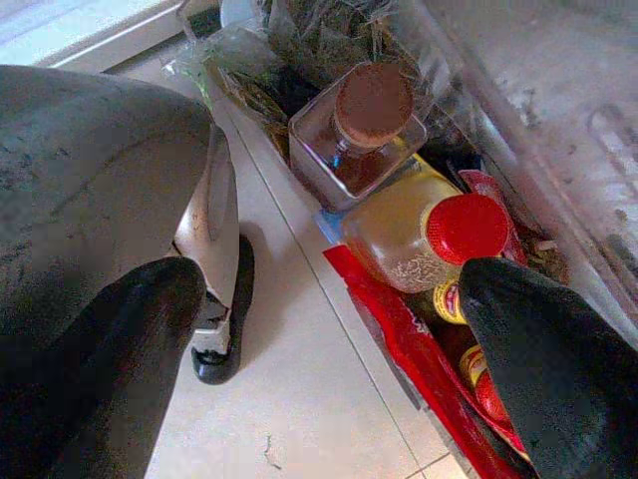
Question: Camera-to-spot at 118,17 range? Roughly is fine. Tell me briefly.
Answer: Its depth is about 19 in.

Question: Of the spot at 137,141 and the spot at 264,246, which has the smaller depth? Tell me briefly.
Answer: Looks like the spot at 137,141.

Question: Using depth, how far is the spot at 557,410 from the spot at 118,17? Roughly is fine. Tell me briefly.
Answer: About 23 in, straight-line.

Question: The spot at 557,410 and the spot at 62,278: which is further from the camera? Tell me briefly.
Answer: Farther: the spot at 62,278

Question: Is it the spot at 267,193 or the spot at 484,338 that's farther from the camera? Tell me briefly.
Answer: the spot at 267,193

